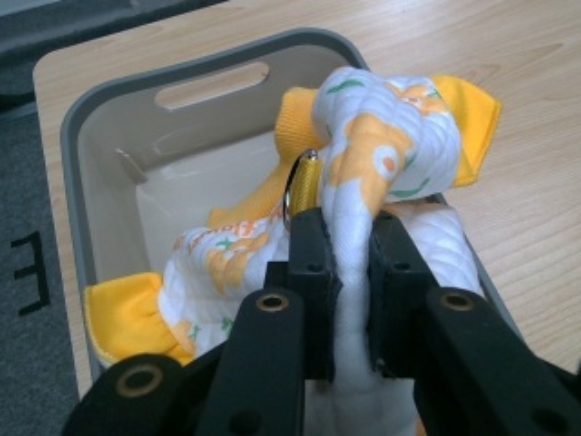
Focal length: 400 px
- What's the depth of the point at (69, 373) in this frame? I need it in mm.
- About 856 millimeters.
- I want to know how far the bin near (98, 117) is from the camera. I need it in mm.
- It's roughly 264 millimeters from the lens.
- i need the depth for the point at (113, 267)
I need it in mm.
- Approximately 234 millimeters.
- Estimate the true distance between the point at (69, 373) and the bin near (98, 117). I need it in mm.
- roughly 796 millimeters
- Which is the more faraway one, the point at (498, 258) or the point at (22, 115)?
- That's the point at (22, 115).
